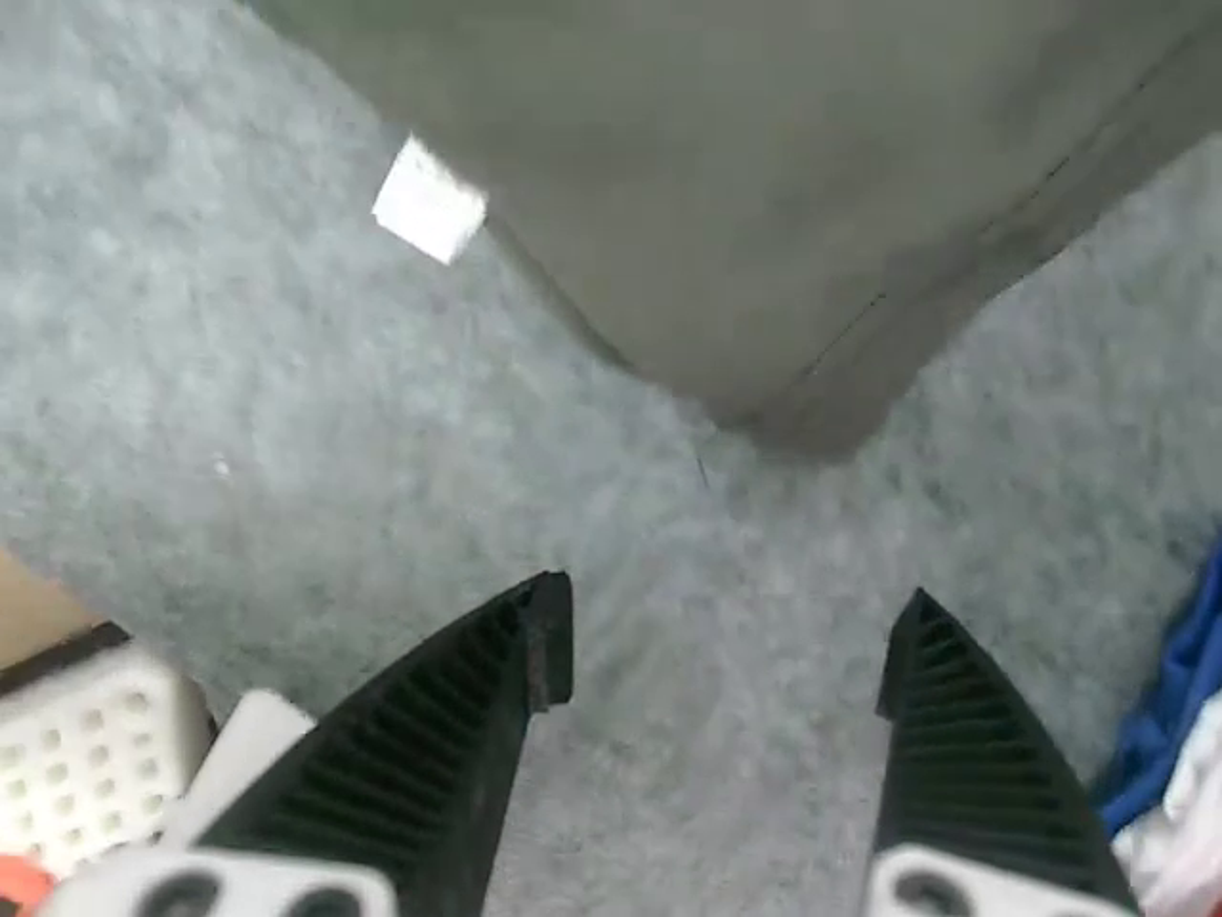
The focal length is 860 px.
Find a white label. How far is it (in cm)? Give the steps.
Position in the image: (430, 197)
Edge pixels: (389, 175), (474, 233)
Apparent span = sqrt((474 - 389)^2 + (233 - 175)^2) = 103 px
True span ≈ 1.7 cm
Depth = focal length * true span / apparent span = 860 * 1.7 / 103 = 14.2 cm
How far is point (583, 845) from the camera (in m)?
0.20
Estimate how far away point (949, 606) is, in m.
0.18
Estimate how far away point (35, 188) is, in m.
0.15
